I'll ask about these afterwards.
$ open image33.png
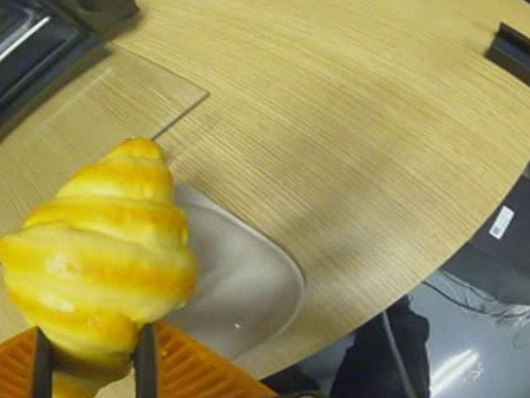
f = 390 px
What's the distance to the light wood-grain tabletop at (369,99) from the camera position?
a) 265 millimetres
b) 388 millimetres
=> a
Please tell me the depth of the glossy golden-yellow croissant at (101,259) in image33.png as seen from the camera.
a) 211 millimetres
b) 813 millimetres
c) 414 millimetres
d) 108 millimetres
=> d
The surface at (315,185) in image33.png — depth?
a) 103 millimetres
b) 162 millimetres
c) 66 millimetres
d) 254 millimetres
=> d
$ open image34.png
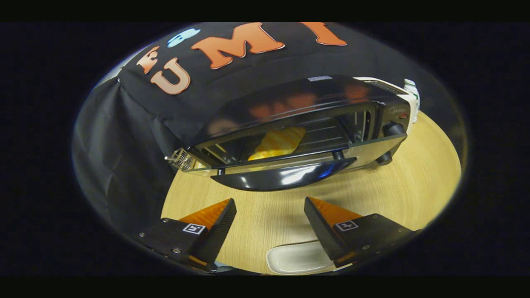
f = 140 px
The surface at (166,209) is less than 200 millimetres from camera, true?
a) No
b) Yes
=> a
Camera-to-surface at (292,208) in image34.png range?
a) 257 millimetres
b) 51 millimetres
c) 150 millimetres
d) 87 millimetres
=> a
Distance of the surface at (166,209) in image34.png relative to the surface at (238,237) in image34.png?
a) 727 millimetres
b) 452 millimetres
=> b
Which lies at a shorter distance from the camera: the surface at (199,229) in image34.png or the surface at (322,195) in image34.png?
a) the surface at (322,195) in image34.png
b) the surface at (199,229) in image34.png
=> b
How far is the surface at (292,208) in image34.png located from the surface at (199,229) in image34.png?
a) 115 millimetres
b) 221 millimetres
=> b
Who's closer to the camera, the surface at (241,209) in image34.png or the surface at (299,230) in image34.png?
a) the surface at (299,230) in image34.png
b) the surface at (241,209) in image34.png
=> a
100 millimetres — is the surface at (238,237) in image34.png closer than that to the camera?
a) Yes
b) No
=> b
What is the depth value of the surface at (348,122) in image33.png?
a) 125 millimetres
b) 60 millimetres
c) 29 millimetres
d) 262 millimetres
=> d
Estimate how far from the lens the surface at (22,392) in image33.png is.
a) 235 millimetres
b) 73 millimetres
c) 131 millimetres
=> b
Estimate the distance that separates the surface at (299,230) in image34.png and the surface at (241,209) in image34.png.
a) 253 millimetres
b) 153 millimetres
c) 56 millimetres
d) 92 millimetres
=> b
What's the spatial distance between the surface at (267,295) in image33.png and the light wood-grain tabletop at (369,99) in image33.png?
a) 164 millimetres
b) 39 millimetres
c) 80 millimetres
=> a
